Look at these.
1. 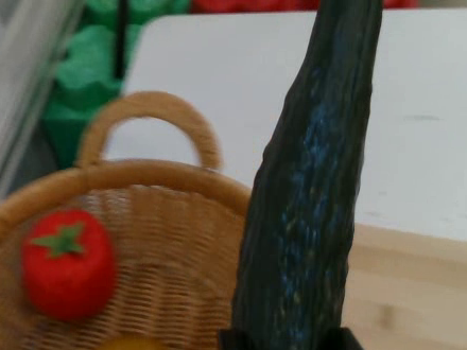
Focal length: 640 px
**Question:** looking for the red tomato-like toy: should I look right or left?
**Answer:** left

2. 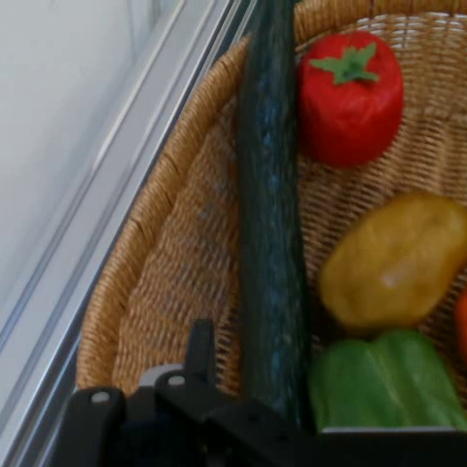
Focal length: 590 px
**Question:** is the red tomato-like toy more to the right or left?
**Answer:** right

